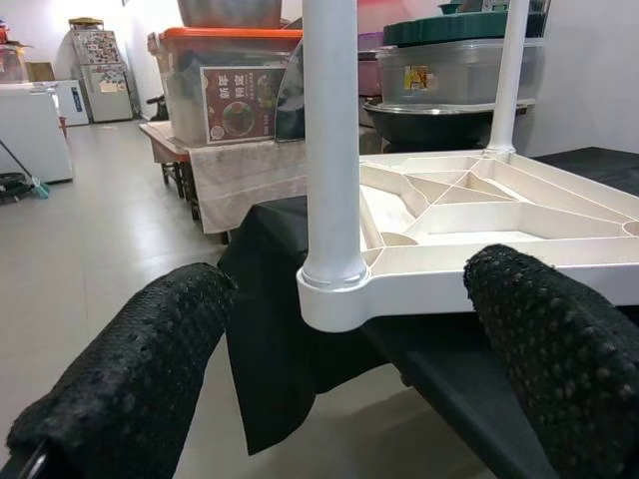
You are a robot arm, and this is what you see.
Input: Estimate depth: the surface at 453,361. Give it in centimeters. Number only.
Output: 29.4
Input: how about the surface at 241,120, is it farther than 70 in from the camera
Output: No
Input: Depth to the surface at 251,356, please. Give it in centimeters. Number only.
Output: 72.3
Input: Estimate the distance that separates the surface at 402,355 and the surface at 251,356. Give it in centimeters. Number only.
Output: 46.8
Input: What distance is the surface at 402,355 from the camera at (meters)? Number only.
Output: 0.313
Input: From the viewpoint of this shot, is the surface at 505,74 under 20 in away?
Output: No
